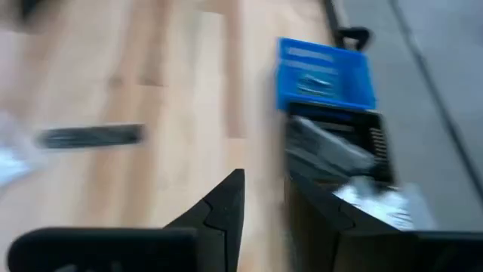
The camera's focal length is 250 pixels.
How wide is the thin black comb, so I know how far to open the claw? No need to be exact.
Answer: About 3 cm.
